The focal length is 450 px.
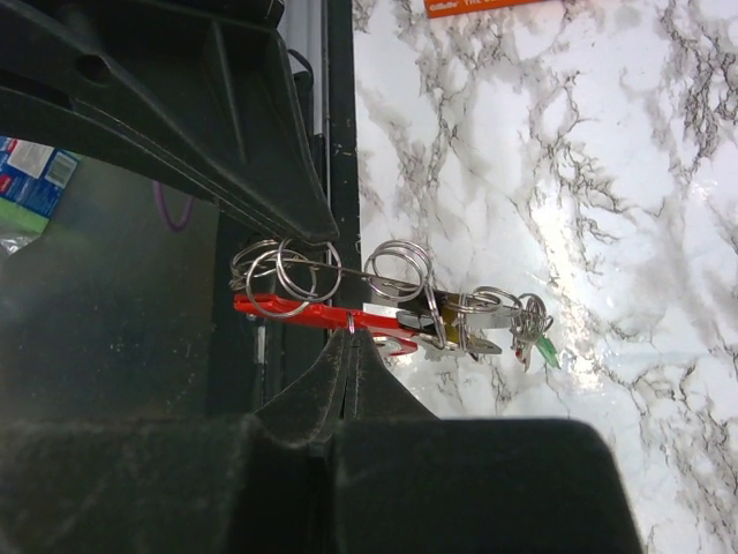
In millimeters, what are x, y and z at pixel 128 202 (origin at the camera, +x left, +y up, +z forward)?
(303, 96, 559)

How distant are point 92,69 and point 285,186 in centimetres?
6.1

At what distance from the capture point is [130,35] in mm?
137

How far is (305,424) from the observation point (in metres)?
0.074

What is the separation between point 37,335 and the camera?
0.539 metres

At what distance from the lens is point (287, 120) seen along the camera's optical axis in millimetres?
158

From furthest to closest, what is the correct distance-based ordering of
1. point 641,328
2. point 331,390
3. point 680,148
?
point 680,148 > point 641,328 > point 331,390

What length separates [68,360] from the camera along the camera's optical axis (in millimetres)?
509

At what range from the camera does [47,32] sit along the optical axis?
0.113 meters

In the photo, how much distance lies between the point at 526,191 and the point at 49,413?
550mm

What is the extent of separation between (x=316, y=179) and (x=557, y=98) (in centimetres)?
35.1

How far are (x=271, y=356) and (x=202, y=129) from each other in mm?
313

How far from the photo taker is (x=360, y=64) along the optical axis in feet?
1.674

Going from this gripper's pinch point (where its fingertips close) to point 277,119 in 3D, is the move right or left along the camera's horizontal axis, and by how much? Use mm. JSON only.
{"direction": "left", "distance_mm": 27}

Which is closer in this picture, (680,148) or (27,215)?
(680,148)

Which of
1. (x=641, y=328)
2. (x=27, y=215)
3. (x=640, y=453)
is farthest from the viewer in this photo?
(x=27, y=215)

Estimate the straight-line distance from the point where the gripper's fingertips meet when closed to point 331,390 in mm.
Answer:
57

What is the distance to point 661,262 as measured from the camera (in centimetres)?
34.4

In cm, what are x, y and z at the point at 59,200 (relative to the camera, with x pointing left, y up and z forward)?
(42.3, 10.7, 60.5)

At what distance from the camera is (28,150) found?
1.842ft

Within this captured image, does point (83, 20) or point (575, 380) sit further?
point (575, 380)

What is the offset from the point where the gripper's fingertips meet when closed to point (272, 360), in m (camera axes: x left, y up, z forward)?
(0.087, -0.056, 0.275)

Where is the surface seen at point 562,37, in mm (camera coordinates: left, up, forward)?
(-185, 235, 435)

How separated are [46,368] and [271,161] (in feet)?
1.711

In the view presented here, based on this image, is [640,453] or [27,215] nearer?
[640,453]

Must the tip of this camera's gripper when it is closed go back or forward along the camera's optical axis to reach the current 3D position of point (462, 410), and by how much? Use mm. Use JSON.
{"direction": "forward", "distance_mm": 209}

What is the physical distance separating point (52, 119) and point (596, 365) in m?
0.351
